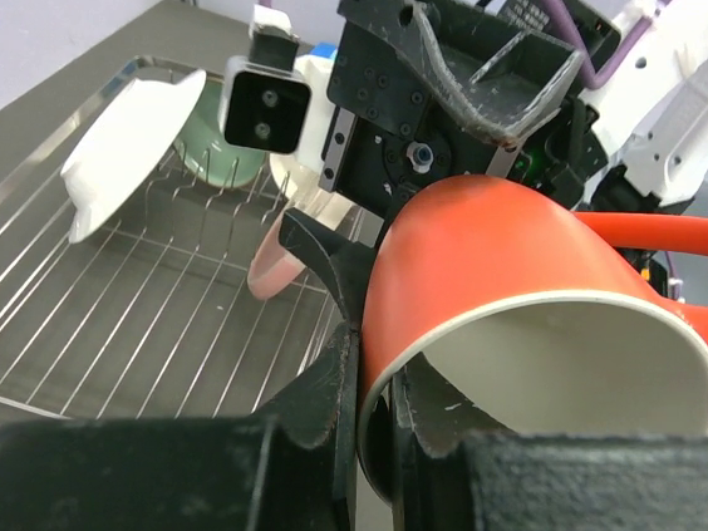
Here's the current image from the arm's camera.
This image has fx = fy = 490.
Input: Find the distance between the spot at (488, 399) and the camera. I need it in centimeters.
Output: 16.0 centimeters.
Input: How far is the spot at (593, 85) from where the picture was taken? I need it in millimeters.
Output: 293 millimeters.
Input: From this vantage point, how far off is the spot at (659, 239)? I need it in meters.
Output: 0.133 meters.
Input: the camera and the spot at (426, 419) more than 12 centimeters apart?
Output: No.
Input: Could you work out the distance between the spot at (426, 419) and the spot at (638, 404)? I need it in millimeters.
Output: 79 millimeters.
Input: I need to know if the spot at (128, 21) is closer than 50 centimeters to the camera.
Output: No.
